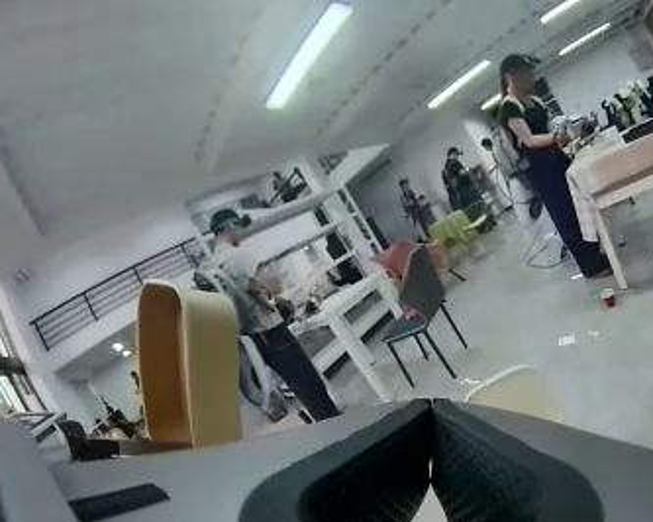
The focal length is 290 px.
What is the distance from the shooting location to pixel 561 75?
3364mm

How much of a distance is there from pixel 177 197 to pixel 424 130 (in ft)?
11.741

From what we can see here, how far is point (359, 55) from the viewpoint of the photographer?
285.2 cm

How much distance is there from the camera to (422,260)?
5.355 ft

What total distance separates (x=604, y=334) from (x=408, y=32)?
340.4 cm

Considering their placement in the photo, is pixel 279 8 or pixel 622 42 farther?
pixel 622 42

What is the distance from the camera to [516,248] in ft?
9.512

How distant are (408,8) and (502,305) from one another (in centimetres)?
293.5

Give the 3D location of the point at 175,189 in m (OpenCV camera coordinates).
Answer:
(-1.723, -0.775, 3.400)

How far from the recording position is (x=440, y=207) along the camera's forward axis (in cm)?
432.3

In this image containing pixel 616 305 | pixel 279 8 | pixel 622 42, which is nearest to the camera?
pixel 616 305

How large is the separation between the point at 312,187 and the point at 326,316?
2715mm

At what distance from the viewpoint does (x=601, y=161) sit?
93.1 cm

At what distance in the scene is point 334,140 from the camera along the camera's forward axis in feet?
14.675

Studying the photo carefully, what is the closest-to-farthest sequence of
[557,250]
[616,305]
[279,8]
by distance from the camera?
[616,305] < [279,8] < [557,250]

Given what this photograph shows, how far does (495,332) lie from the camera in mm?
1702

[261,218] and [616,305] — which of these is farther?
[261,218]

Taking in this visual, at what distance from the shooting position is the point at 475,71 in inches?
135.81

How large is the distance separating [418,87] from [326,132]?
1550mm

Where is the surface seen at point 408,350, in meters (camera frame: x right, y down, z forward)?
(0.660, 0.760, 2.393)

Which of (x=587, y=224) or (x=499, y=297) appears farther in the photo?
(x=499, y=297)

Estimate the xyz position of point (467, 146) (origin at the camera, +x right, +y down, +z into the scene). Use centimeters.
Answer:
(206.4, -179.8, 402.1)

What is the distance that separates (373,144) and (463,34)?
2.153 meters
